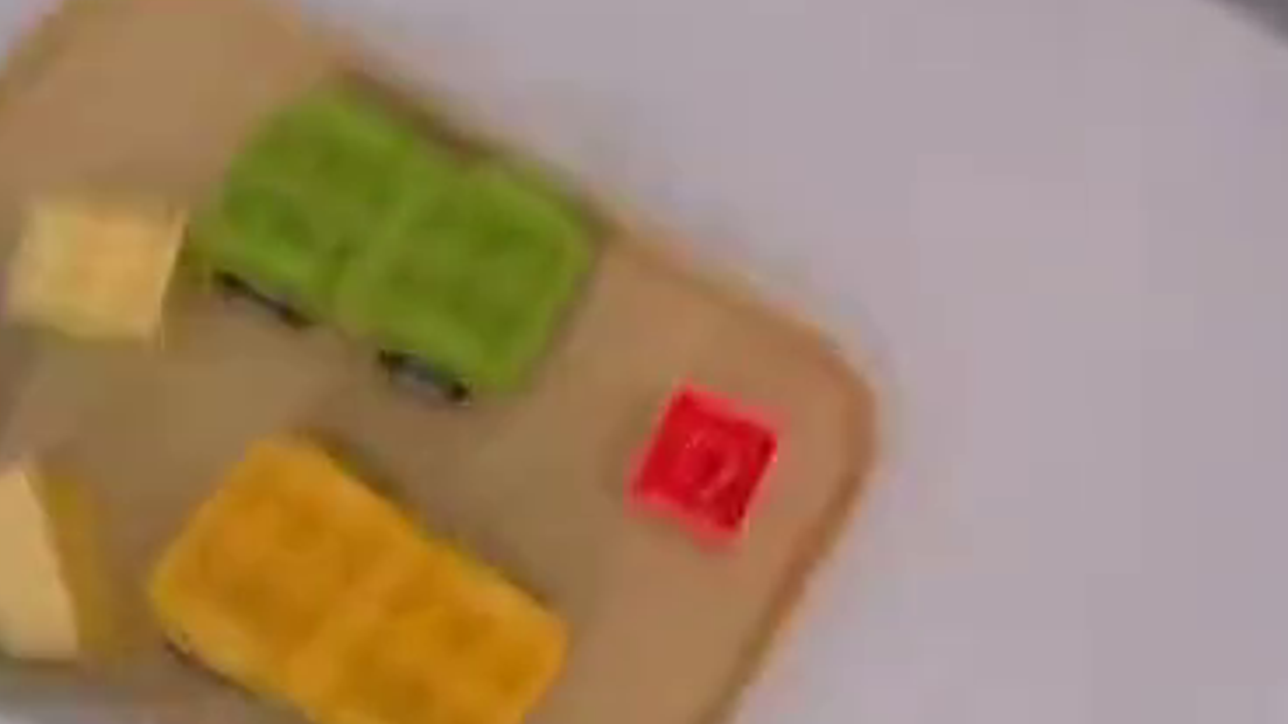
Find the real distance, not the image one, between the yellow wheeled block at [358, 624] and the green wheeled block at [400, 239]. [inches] 4.1 in
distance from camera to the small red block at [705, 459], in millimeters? 370 mm
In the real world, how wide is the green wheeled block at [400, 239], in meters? 0.103 m
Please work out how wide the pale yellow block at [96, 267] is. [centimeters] 4.4 cm
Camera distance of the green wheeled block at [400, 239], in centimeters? 37.6 cm
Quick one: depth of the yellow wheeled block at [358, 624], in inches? 13.5 in
